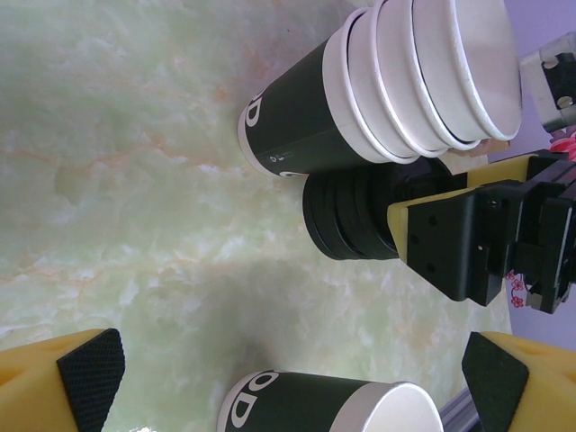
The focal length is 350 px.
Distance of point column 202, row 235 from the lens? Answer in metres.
0.229 m
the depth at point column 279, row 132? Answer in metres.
0.222 m
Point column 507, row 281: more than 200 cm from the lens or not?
no
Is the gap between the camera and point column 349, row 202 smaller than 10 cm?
no
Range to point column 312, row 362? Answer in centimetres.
27.9 cm
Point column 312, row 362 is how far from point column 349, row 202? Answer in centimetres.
13.0 cm
